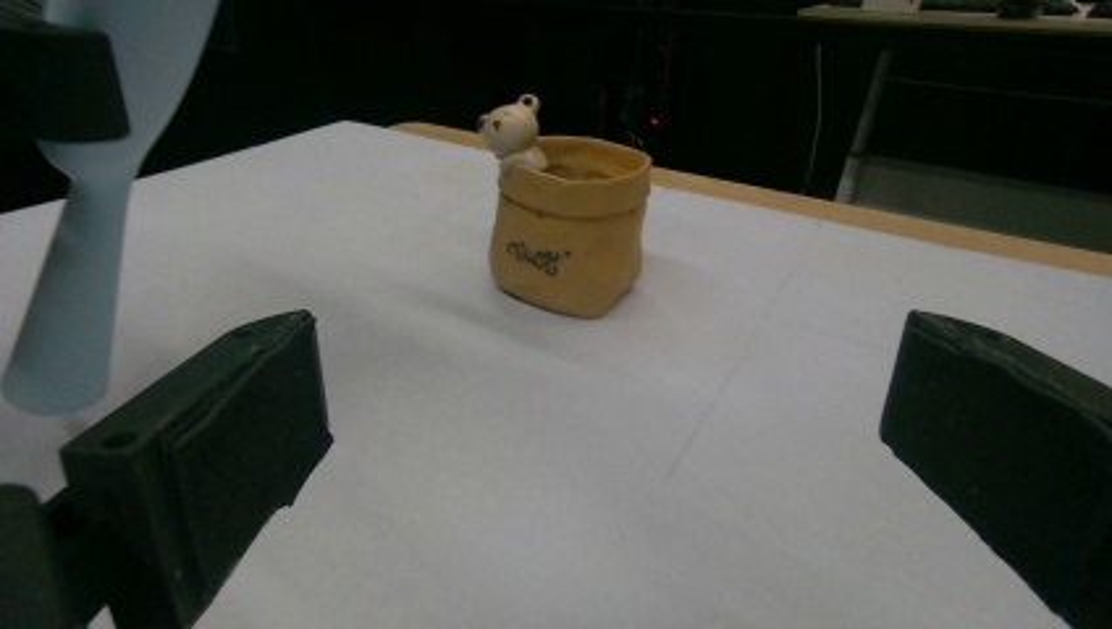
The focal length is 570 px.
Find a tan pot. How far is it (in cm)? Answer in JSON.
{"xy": [565, 242], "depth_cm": 28.1}
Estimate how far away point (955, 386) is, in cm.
7.8
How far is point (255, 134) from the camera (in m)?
1.275
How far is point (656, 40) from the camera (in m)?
1.936
